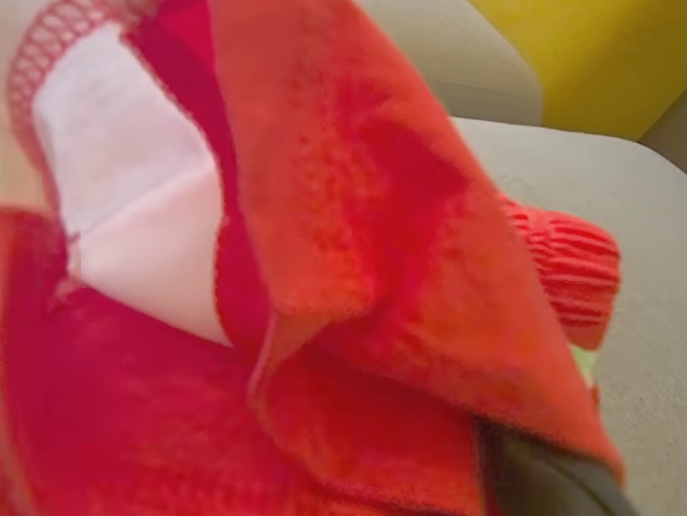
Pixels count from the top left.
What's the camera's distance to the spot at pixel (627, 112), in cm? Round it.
86 cm.
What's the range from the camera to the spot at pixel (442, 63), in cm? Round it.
63 cm.
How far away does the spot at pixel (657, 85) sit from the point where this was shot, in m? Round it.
0.85 m.
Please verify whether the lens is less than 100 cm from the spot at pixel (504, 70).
Yep.
